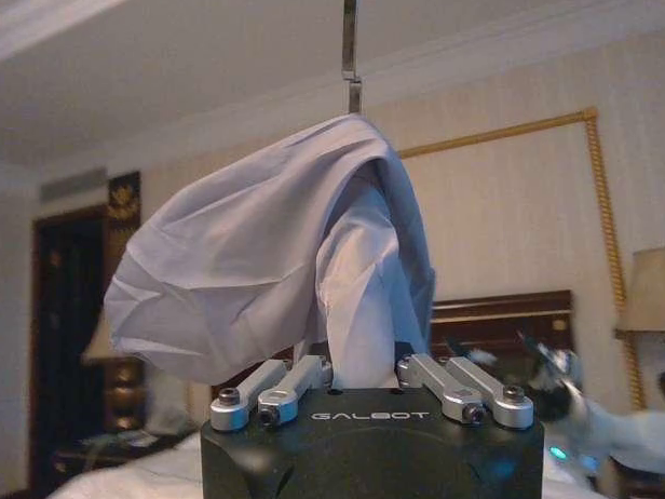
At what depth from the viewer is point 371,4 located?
1918 mm

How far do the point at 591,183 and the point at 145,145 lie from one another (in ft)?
9.02

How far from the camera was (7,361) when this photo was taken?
3.13 m

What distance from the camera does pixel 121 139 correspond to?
3.03 m

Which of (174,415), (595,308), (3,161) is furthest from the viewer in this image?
(3,161)

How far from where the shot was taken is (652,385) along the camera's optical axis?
1.71 metres

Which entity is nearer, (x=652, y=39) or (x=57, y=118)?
(x=652, y=39)

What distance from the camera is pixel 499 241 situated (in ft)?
6.62

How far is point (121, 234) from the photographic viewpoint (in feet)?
9.75

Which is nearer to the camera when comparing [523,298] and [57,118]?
[523,298]

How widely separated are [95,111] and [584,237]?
2808 mm

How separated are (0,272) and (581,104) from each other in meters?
3.94

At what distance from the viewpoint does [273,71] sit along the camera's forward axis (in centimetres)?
235.9

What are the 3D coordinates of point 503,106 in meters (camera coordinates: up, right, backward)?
(0.703, 0.841, -2.085)

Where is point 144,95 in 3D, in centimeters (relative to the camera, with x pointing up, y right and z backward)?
(90.0, -110.2, -248.9)

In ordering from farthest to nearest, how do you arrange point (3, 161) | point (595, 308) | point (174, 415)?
point (3, 161), point (174, 415), point (595, 308)

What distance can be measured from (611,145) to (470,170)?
0.61 metres

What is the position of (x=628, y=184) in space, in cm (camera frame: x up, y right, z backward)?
(28.4, 129.1, -183.5)

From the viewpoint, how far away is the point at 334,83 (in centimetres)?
245.9

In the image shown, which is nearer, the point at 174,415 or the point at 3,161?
the point at 174,415

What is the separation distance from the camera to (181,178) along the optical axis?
9.295 ft

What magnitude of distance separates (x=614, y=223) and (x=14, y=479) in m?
4.16

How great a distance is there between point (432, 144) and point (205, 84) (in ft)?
4.33
